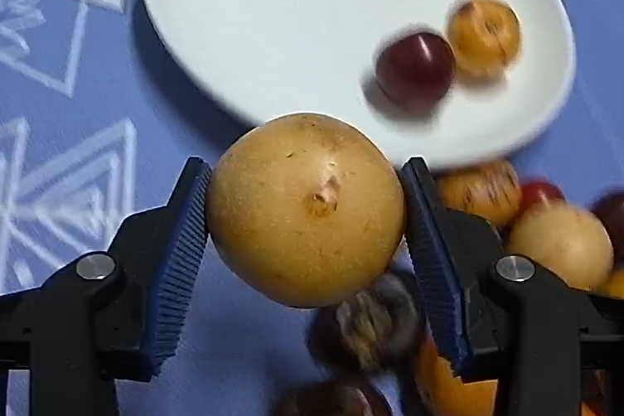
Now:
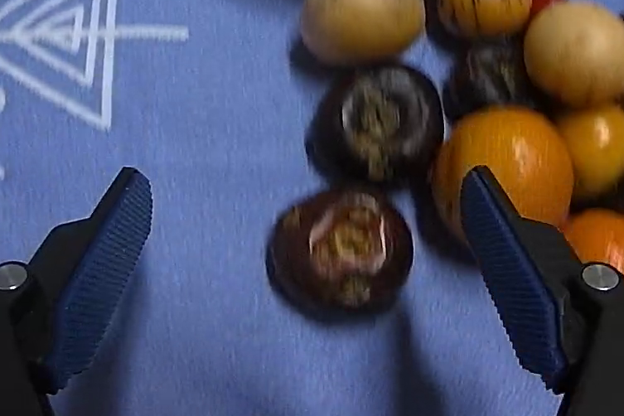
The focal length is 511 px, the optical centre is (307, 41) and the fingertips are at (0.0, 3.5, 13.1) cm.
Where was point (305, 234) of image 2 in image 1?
out of view
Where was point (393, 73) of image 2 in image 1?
[385, 278]
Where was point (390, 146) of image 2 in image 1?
[379, 343]
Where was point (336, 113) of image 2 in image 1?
[333, 318]
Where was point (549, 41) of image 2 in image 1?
[530, 251]
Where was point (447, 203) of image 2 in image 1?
[427, 388]
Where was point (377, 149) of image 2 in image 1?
[367, 346]
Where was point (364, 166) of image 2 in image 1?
[355, 359]
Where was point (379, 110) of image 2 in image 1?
[372, 314]
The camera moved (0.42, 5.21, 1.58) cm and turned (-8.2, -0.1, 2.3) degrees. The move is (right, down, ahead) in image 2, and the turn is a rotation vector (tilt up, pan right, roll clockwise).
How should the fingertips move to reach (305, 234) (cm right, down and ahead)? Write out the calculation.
Match in image 1: out of view, so can't triangulate
Depth by eye ≈ 13.7 cm
Right of the camera ≈ 0.0 cm
Down from the camera ≈ 5.4 cm
Offset = (right, down, depth) - fingertips = (0.0, 5.4, 13.7) - (0.0, 3.5, 13.1) = (0.0, 1.9, 0.6) cm
Between the fingers? no
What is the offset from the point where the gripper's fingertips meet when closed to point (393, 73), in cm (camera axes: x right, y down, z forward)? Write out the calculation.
Match in image 1: (385, 278)
Lens distortion: too large to triangulate
Depth by eye ≈ 17.3 cm
Right of the camera = (x - centre x) * depth / focal length = (393 - 307) * 17.3 / 511 = 2.9 cm
Down from the camera = (y - centre y) * depth / focal length = (73 - 41) * 17.3 / 511 = 1.1 cm
Offset = (right, down, depth) - fingertips = (2.9, 1.1, 17.3) - (0.0, 3.5, 13.1) = (2.9, -2.4, 4.2) cm
Between the fingers? no
